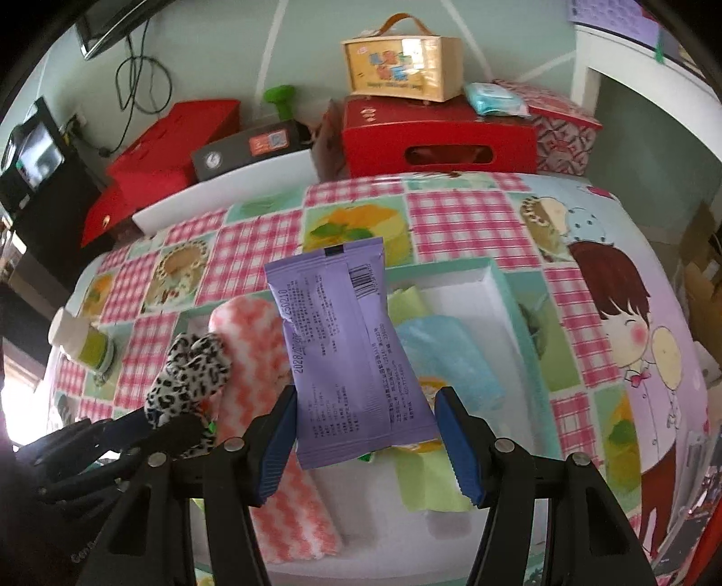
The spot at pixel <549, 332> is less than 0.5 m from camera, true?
Yes

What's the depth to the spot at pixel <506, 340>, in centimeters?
19.5 cm, roughly.

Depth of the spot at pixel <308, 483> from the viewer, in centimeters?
The spot at pixel <308, 483> sits about 15.2 cm away.

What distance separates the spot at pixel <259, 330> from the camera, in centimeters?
It's roughly 17.5 cm from the lens.

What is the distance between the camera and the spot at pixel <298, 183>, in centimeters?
About 37.6 cm from the camera.

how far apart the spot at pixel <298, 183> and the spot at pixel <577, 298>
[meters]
It's about 0.392 m.

